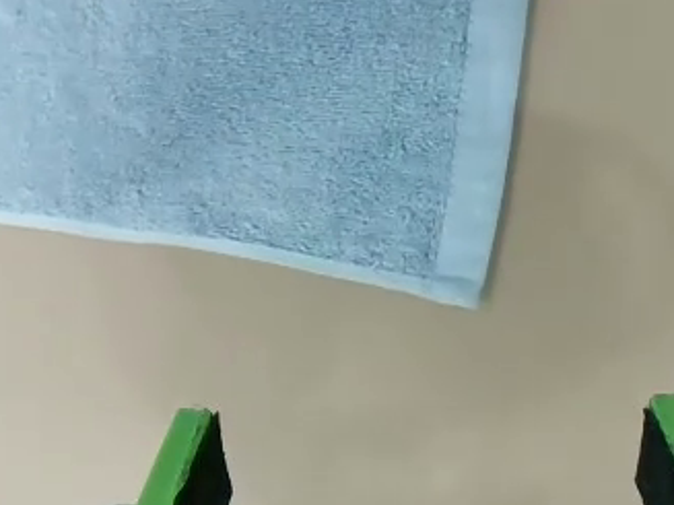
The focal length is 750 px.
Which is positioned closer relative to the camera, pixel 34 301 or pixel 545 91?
pixel 545 91

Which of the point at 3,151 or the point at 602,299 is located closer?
the point at 602,299

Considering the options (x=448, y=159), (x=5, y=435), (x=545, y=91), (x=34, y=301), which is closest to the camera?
(x=545, y=91)

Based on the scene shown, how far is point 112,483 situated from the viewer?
38.3cm

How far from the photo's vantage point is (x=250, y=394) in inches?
12.62

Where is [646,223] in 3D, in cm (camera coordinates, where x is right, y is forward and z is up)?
(10.2, 23.4, 0.9)

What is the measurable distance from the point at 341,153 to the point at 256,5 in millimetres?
60

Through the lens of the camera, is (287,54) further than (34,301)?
No

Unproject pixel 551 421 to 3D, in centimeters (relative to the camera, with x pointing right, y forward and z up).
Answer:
(8.2, 27.7, -6.6)

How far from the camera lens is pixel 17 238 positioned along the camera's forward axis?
13.05 inches

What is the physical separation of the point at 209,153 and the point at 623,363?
172 mm

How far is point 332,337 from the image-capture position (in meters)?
0.293

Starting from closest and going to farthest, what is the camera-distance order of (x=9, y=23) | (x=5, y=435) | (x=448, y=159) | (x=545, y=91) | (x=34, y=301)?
(x=545, y=91) → (x=448, y=159) → (x=9, y=23) → (x=34, y=301) → (x=5, y=435)

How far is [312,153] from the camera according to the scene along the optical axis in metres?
0.264

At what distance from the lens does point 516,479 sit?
0.294 m

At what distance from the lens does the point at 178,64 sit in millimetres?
267

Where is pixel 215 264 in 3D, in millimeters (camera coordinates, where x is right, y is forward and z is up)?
(-49, 298, -5)

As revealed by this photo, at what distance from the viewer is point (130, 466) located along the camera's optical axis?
1.216 feet

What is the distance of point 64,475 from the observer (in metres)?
0.396

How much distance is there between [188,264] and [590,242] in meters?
0.158

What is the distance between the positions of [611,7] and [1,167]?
26.3 cm

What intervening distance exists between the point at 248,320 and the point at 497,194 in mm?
117

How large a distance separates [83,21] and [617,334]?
9.21 inches
